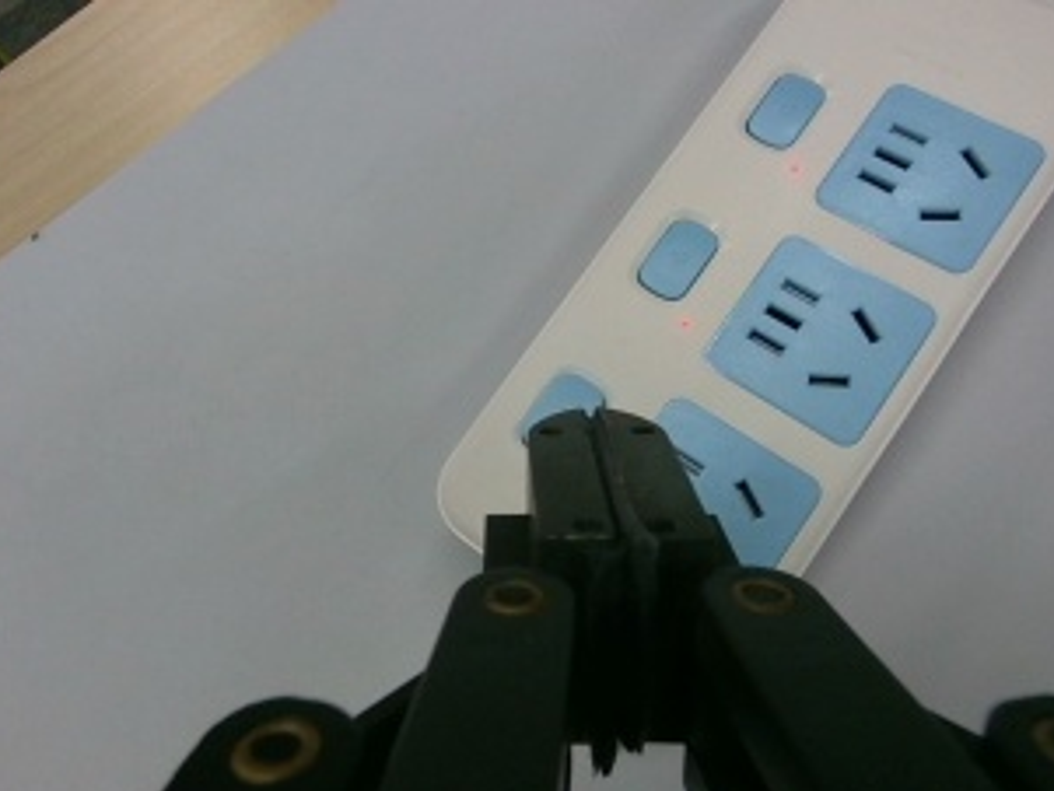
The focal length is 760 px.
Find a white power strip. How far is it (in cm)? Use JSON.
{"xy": [758, 323], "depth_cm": 15.5}
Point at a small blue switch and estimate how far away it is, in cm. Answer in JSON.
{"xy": [779, 120], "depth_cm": 16.6}
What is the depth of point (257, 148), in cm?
22.9
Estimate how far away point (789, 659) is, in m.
0.063
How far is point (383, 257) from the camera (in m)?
0.211
